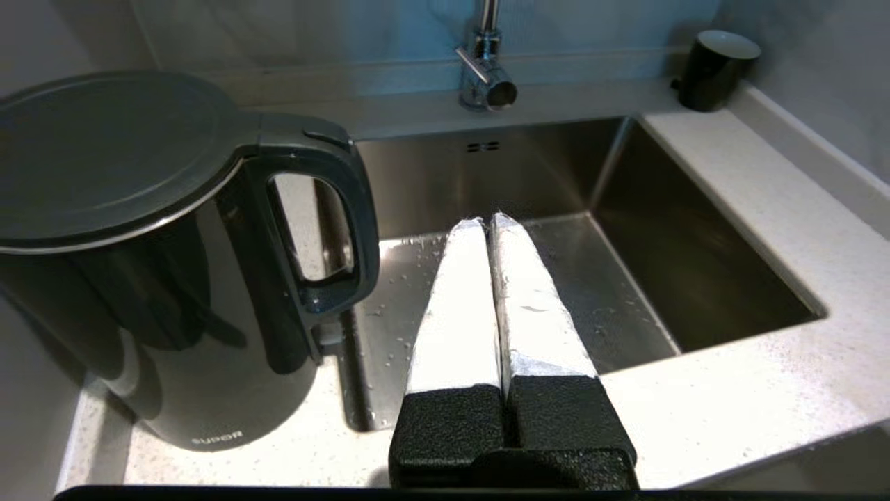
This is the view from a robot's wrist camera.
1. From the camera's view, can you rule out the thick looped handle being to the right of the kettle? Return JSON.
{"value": "no"}
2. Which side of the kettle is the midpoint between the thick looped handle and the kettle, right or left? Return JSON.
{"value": "right"}
